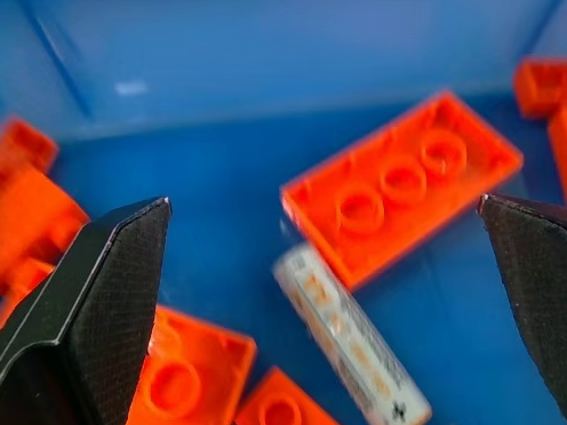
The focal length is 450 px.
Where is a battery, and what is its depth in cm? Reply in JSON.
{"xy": [396, 409], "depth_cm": 10.6}
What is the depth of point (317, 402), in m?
0.116
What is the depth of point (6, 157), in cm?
14.6
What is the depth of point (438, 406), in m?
0.116
